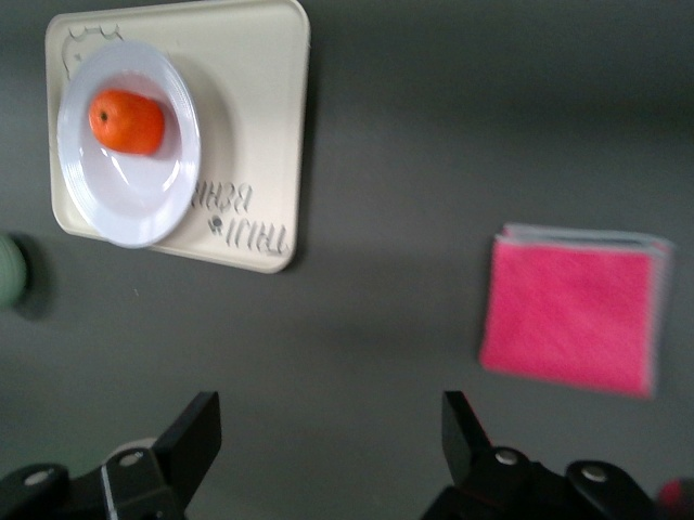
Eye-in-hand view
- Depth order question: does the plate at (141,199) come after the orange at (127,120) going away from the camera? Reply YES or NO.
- YES
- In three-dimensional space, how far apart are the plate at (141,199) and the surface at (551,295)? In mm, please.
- The distance from the plate at (141,199) to the surface at (551,295) is 463 mm.
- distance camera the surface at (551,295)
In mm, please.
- Relative to the camera, the surface at (551,295) sits at a depth of 325 mm.
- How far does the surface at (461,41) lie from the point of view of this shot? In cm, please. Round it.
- The distance between the lens and the surface at (461,41) is 34 cm.
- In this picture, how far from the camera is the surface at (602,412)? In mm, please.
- In this image, the depth of the surface at (602,412) is roughly 338 mm.
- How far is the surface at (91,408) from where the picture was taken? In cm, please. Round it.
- The estimated depth of the surface at (91,408) from the camera is 61 cm.
